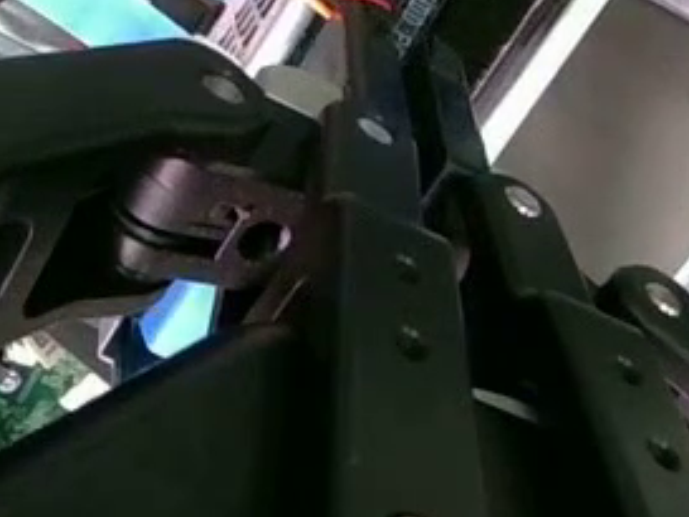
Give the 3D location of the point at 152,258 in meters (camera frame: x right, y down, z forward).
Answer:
(-0.022, 0.000, 0.112)

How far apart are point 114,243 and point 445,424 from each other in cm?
4.8

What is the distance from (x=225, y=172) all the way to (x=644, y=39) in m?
0.17

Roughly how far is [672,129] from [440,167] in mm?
111

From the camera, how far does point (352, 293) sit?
0.09 metres

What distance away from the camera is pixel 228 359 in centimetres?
8.6

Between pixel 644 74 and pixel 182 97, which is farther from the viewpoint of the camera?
pixel 644 74

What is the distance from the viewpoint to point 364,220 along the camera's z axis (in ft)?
0.32

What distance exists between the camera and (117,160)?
3.87 inches

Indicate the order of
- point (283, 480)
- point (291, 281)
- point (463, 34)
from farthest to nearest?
point (463, 34), point (291, 281), point (283, 480)

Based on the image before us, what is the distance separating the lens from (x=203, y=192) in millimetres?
109

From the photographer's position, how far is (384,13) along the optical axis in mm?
153

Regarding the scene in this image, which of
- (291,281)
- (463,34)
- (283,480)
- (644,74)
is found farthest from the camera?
(644,74)

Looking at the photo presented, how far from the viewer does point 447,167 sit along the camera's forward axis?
0.13 meters

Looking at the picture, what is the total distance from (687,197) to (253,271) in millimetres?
122

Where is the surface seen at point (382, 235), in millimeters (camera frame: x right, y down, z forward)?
(4, -2, 97)

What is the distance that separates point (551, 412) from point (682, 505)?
1.6 cm

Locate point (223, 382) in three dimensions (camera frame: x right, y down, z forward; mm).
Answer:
(-10, 10, 83)

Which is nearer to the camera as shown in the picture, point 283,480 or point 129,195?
point 283,480

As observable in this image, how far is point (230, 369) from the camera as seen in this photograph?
0.09 metres

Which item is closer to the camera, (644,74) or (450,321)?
(450,321)

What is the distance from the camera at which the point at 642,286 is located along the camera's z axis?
120 mm

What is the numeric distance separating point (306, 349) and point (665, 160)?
0.507 ft
